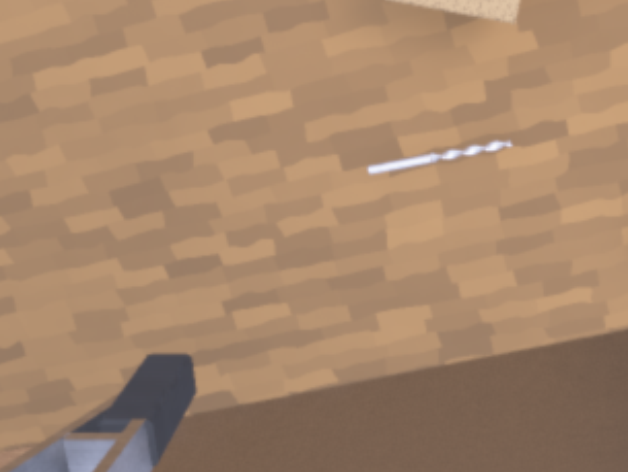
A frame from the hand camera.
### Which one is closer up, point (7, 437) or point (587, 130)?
point (587, 130)

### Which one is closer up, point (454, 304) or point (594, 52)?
point (594, 52)

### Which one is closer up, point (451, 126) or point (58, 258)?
point (451, 126)

